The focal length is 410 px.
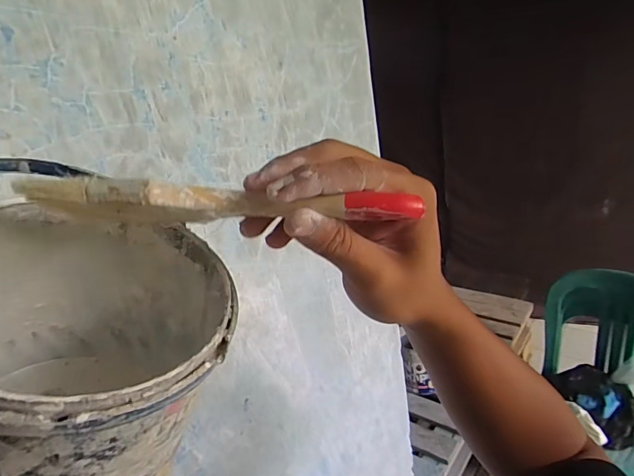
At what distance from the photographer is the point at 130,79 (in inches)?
15.81

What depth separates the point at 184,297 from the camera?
1.011ft

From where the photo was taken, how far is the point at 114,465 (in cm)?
21.5

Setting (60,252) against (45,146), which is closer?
(60,252)

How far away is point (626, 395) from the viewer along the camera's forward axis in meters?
1.233

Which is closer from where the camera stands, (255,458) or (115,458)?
(115,458)

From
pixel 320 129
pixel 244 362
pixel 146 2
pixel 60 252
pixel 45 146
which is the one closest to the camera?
pixel 60 252

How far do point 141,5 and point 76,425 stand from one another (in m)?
0.375

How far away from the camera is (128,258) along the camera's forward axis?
0.311m

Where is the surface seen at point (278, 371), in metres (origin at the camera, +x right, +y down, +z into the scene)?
(-0.054, 0.189, 0.596)

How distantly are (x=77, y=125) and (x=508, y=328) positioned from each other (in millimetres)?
1786

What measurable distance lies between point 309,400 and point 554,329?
3.701ft

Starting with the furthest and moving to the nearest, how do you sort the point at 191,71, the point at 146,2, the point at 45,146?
the point at 191,71, the point at 146,2, the point at 45,146

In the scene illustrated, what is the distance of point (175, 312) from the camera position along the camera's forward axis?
32.2 cm

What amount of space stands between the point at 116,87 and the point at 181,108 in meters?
0.063

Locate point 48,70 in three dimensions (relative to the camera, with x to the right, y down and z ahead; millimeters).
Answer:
(-217, -136, 355)

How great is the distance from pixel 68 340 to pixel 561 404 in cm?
41.1

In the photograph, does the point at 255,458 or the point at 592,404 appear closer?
the point at 255,458

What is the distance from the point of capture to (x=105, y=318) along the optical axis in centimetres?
33.9

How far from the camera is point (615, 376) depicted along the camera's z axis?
1342 mm

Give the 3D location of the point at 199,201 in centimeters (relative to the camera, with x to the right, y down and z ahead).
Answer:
(-5.9, -1.8, 21.5)

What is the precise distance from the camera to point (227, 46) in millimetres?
473

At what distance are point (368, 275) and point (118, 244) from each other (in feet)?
0.608
